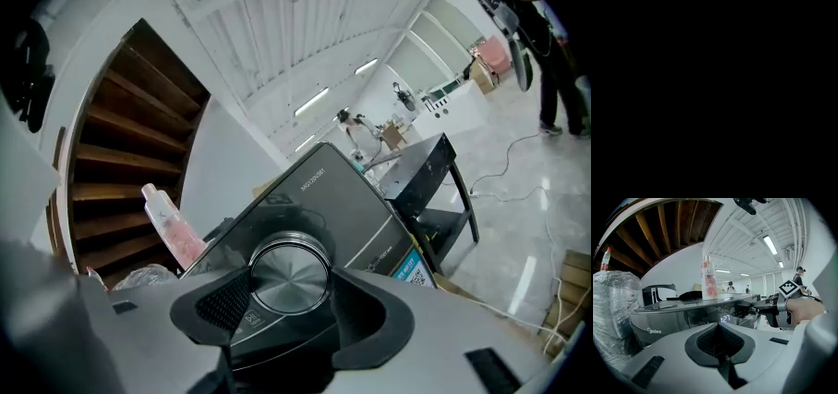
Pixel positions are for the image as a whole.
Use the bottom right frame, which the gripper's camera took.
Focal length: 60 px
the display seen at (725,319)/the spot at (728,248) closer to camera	the display seen at (725,319)
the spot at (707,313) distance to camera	0.5 feet
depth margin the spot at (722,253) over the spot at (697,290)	4.8 feet
